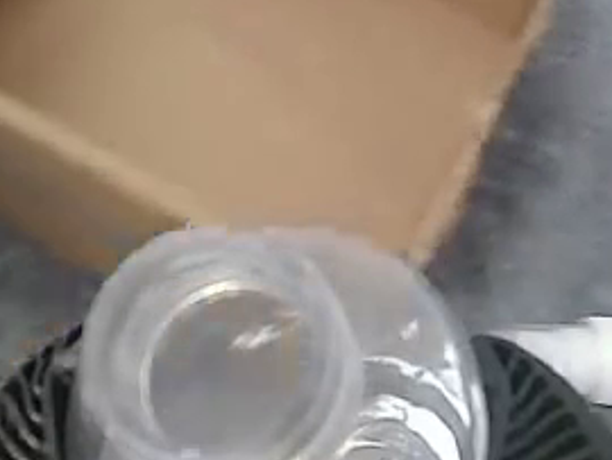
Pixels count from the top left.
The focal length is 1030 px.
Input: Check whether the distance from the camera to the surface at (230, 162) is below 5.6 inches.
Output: no
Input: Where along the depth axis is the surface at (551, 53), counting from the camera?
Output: roughly 12.5 inches
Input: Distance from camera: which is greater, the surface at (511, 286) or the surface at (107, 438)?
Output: the surface at (511, 286)
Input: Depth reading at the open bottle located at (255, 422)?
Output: roughly 4.3 inches
